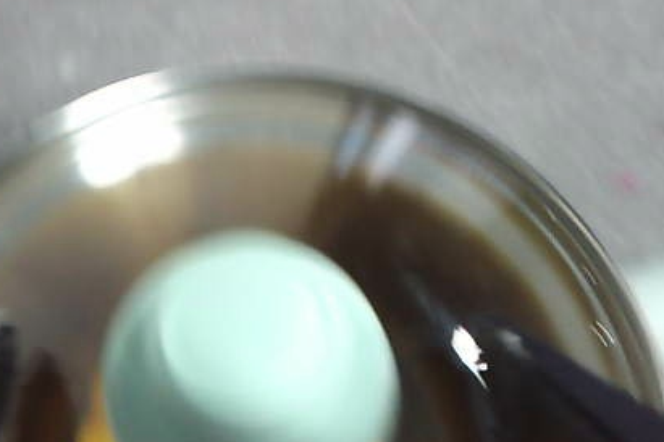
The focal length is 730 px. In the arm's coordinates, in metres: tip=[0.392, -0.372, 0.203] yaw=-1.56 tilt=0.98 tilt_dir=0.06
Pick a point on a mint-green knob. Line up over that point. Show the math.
Mint-green knob: pixel (249, 368)
Going straight down, the gripper lands at: (253, 343)
Offset right in the image ≈ 0.001 m
Offset up in the image ≈ -0.011 m
Image right, in the arm's axes = (cos(yaw), sin(yaw)) = (cos(-1.56), sin(-1.56)) = (0.011, -1.000)
Image up, in the arm's axes = (-sin(yaw), cos(yaw)) = (1.000, 0.011)
Move = offset right * image right + offset up * image up = 0.001 * (0.011, -1.000) + (-0.011) * (1.000, 0.011) = (-0.011, -0.001) m
Goal = tip + move = (0.392, -0.372) + (-0.011, -0.001) = (0.381, -0.373) m
Distance to move = sqrt((-0.011)^2 + (-0.001)^2) = 0.011 m
Lined up already (within 0.02 m)? 0.011 < 0.02, so yes
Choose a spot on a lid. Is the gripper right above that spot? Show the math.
Lid: pixel (202, 165)
Going straight down, the gripper lands at: (253, 343)
Offset right in the image ≈ -0.014 m
Offset up in the image ≈ 0.059 m
Image right, in the arm's axes = (cos(yaw), sin(yaw)) = (cos(-1.56), sin(-1.56)) = (0.011, -1.000)
Image up, in the arm's axes = (-sin(yaw), cos(yaw)) = (1.000, 0.011)
Move = offset right * image right + offset up * image up = -0.014 * (0.011, -1.000) + 0.059 * (1.000, 0.011) = (0.059, 0.015) m
Goal = tip + move = (0.392, -0.372) + (0.059, 0.015) = (0.451, -0.357) m
Distance to move = sqrt(0.059^2 + 0.015^2) = 0.061 m
Lined up (within 0.02 m)? 0.061 >= 0.02, so no
